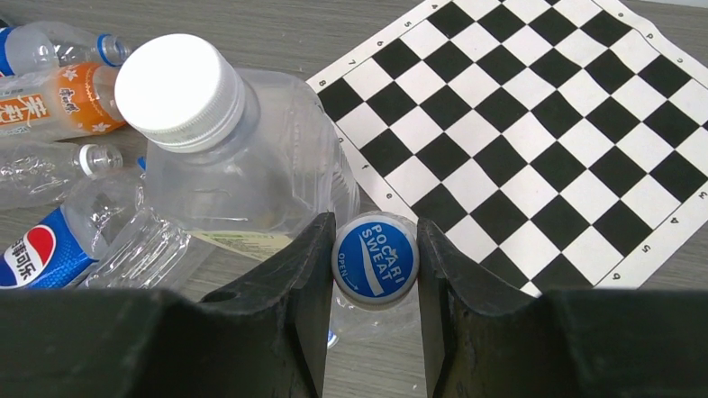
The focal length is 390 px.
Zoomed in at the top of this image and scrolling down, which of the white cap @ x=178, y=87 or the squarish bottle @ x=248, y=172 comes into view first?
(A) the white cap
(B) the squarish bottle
A
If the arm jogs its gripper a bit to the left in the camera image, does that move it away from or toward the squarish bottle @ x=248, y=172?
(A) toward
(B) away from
A
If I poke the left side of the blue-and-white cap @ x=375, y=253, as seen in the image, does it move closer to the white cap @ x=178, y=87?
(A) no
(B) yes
A
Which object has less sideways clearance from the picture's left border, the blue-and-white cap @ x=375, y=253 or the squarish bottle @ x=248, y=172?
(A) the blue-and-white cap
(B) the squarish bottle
B
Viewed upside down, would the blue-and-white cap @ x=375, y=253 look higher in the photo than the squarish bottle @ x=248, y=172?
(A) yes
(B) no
A
